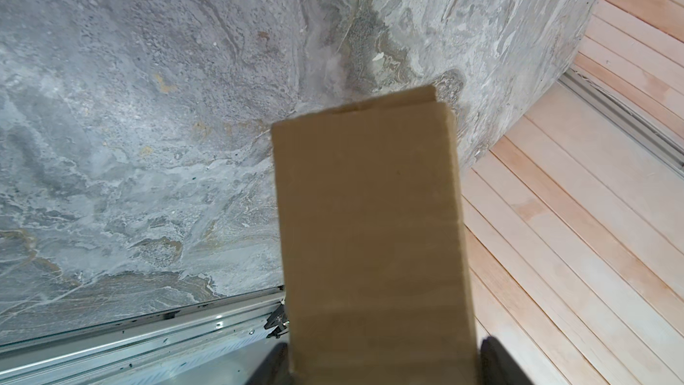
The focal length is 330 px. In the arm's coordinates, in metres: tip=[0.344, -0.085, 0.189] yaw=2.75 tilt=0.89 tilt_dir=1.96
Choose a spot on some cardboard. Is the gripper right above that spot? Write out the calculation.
Cardboard: pixel (371, 247)
Going straight down, the gripper lands at: (382, 359)
Error right in the picture: about 0.014 m, ignoring height (the point only appears left of the landing spot because of the viewpoint)
Error up in the picture: about 0.022 m
Picture right, in the arm's axes = (cos(yaw), sin(yaw)) = (cos(2.75), sin(2.75)) = (-0.924, 0.382)
Picture up, in the arm's axes = (-sin(yaw), cos(yaw)) = (-0.382, -0.924)
Move = error right * picture right + error up * picture up = 0.014 * (-0.924, 0.382) + 0.022 * (-0.382, -0.924) = (-0.021, -0.015) m
Target = tip + move = (0.344, -0.085) + (-0.021, -0.015) = (0.323, -0.100) m
Length of the move = sqrt((-0.021)^2 + (-0.015)^2) = 0.026 m
Lined up (within 0.02 m)? 0.026 >= 0.02, so no
